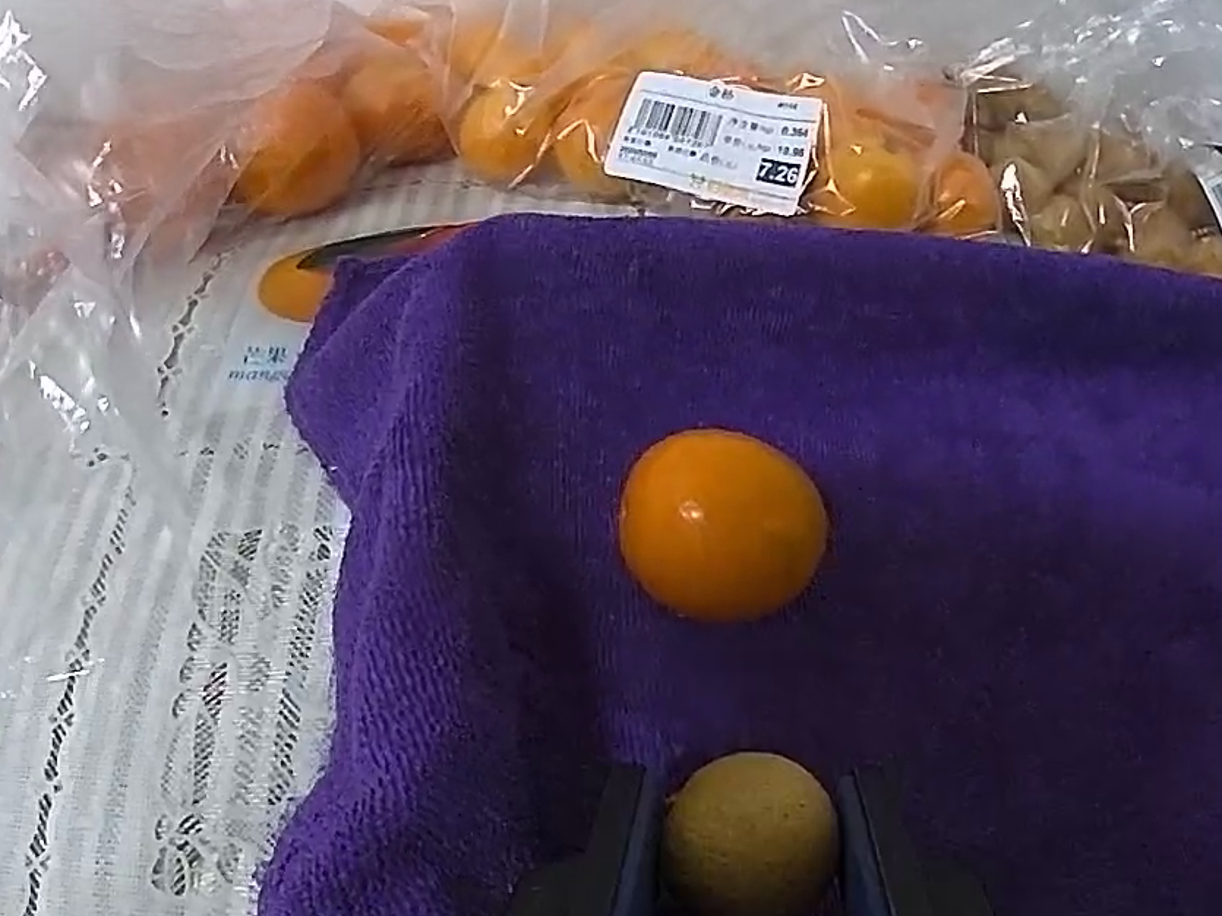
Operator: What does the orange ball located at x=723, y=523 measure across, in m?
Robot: approx. 0.034 m
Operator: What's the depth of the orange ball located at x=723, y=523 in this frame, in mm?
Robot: approx. 141 mm
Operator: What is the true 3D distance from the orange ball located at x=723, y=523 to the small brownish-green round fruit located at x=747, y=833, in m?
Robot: approx. 0.052 m
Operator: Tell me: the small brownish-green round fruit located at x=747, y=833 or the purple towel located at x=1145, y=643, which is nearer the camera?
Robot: the small brownish-green round fruit
